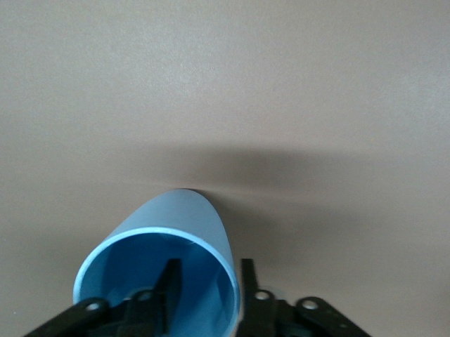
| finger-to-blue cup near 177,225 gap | 4.9 cm |
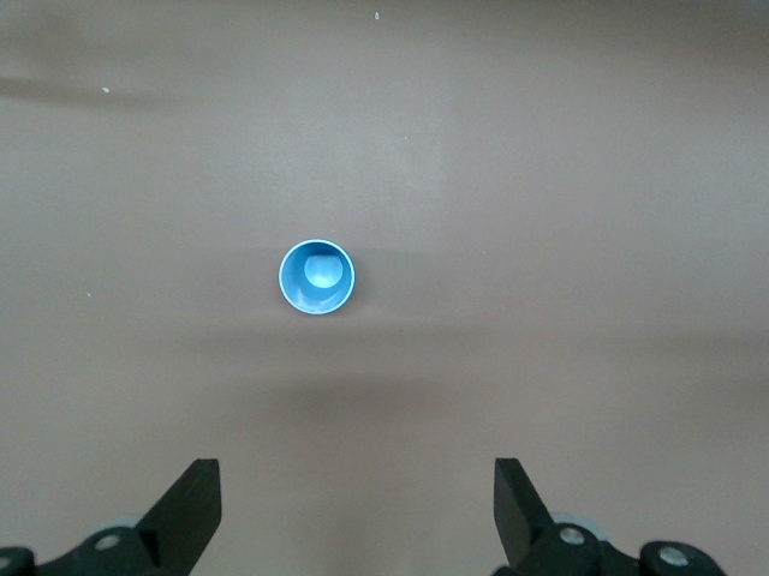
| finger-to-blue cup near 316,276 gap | 44.0 cm |
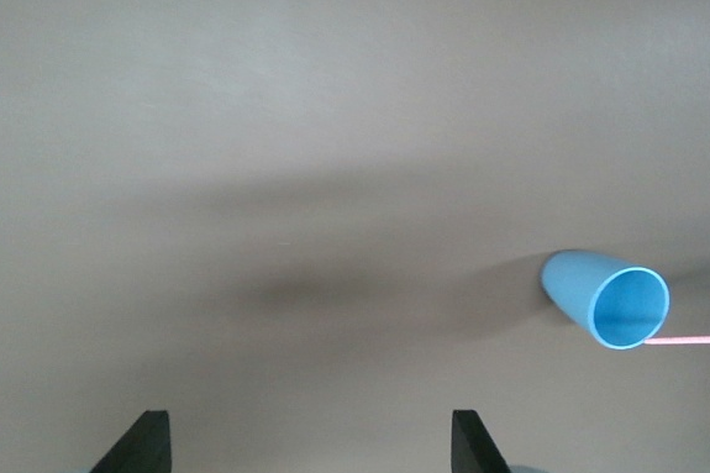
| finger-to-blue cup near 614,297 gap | 44.0 cm |
